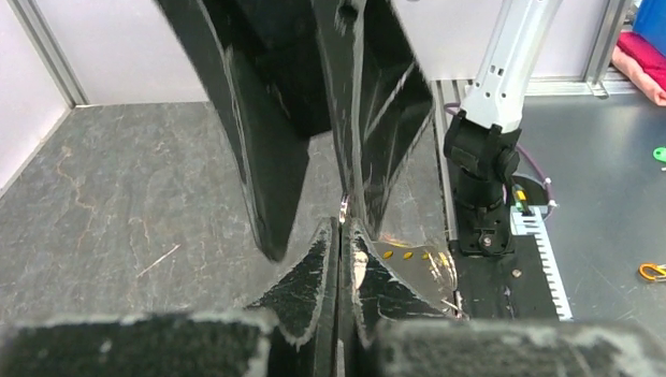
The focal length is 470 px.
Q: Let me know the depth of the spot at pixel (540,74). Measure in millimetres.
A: About 849 mm.
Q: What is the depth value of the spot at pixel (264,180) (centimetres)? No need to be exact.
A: About 18 cm.
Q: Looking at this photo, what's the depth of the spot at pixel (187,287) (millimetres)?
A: About 607 mm.
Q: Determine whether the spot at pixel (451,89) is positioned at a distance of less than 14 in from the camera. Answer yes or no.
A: No.
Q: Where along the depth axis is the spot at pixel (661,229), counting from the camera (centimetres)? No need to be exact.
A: About 59 cm.
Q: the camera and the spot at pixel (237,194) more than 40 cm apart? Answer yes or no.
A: Yes.
